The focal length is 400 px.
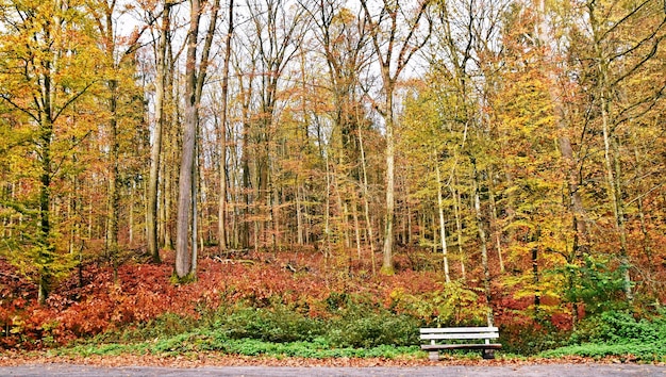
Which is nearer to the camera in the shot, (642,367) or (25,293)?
(642,367)

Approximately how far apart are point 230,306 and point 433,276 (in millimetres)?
9054

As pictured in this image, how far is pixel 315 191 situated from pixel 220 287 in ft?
53.4

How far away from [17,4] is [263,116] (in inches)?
474

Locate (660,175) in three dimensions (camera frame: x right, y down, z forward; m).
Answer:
(10.30, -0.42, 12.64)

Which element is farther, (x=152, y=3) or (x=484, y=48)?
(x=152, y=3)

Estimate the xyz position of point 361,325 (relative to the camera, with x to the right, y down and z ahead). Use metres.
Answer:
(0.68, 3.30, 9.68)

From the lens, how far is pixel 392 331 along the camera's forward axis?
9.59 m

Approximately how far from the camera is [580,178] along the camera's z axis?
9844 mm

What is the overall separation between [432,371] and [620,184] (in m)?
6.25

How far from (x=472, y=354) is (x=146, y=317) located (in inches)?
342

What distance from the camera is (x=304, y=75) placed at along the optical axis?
24.4 metres

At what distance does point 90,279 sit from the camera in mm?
13312

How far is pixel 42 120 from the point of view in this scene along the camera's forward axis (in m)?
11.5

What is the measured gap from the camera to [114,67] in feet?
45.6

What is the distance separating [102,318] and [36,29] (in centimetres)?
799

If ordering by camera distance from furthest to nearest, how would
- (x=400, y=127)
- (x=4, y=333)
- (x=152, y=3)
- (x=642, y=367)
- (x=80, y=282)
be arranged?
(x=400, y=127) > (x=152, y=3) > (x=80, y=282) > (x=4, y=333) > (x=642, y=367)

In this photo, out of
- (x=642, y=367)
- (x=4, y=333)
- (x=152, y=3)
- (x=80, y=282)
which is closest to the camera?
(x=642, y=367)

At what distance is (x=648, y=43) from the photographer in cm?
1166

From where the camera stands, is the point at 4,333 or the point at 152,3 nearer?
the point at 4,333

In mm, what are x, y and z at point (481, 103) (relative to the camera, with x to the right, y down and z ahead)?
(3916, -2232, 10594)

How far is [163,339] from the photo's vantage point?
9898mm

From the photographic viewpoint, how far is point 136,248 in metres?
19.0
